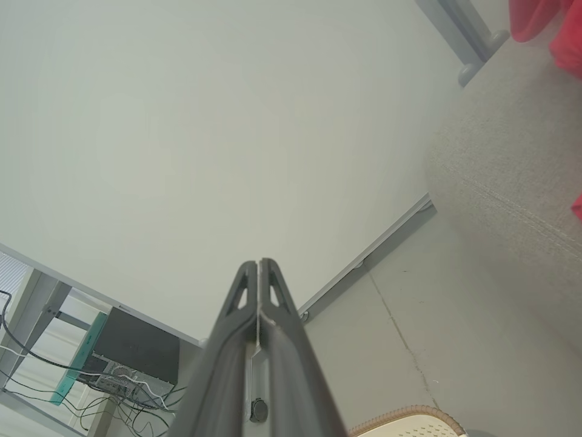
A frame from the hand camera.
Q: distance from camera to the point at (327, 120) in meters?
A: 0.652 meters
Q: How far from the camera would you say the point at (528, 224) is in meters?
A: 0.257 meters
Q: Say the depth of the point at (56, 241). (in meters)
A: 0.670 meters
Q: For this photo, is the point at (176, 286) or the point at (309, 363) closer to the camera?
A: the point at (309, 363)
